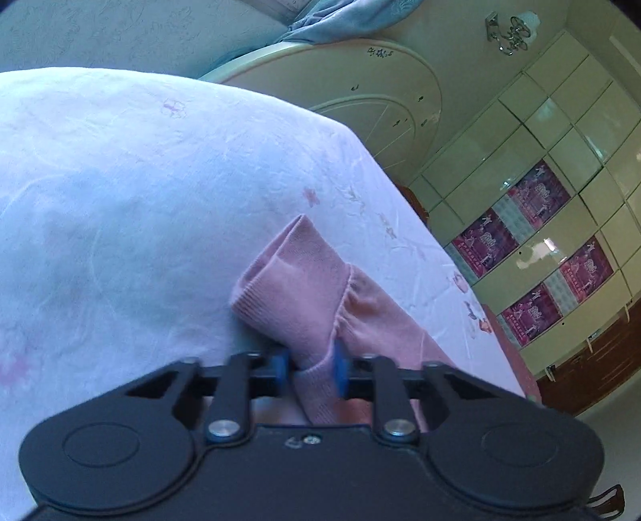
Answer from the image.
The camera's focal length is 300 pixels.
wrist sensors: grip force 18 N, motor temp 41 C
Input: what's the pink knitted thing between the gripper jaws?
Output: a piece of pink clothing
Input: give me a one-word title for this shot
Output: Bedroom
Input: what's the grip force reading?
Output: 18 N
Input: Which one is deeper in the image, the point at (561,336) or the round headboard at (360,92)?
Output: the point at (561,336)
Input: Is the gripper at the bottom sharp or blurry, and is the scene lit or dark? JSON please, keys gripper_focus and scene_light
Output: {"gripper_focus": "blurry", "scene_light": "lit"}
